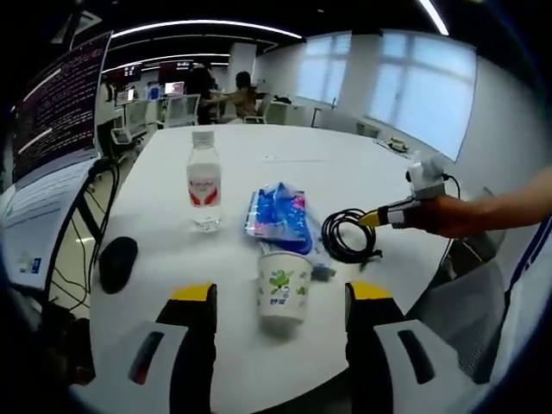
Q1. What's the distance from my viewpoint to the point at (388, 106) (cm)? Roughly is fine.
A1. About 216 cm

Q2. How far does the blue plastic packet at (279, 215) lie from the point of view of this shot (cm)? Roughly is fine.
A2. About 29 cm

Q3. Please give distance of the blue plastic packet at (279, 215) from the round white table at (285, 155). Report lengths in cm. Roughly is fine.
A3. About 43 cm

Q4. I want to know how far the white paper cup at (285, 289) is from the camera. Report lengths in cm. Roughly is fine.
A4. About 18 cm

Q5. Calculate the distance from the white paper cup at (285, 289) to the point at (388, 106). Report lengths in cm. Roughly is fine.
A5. About 305 cm

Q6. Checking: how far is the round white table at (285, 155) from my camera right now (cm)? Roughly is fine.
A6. About 67 cm

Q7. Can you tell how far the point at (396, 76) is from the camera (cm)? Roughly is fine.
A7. About 185 cm

